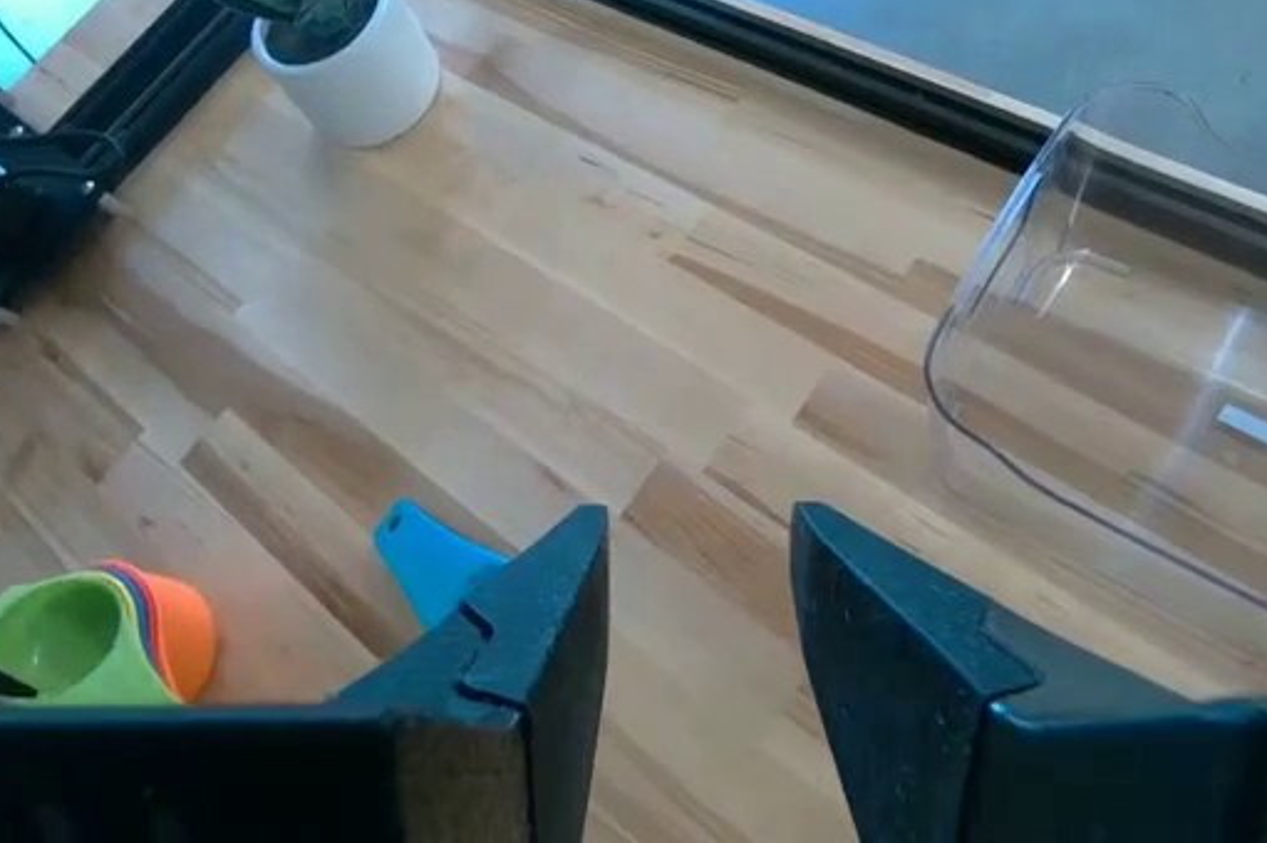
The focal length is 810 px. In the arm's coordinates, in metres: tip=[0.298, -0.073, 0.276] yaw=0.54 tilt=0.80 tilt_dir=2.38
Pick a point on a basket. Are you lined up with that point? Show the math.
Basket: pixel (1166, 422)
Spot straight below the gripper: (824, 680)
Gap right in the picture ~ 0.165 m
Gap up in the picture ~ 0.111 m
Picture right, in the arm's axes = (cos(yaw), sin(yaw)) = (cos(0.54), sin(0.54)) = (0.858, 0.514)
Picture up, in the arm's axes = (-sin(yaw), cos(yaw)) = (-0.514, 0.858)
Move = gap right * picture right + gap up * picture up = 0.165 * (0.858, 0.514) + 0.111 * (-0.514, 0.858) = (0.085, 0.180) m
New position = tip + move = (0.298, -0.073) + (0.085, 0.180) = (0.383, 0.107) m
Length of the move = sqrt(0.085**2 + 0.180**2) = 0.199 m
Lined up (within 0.02 m)? 0.199 >= 0.02, so no
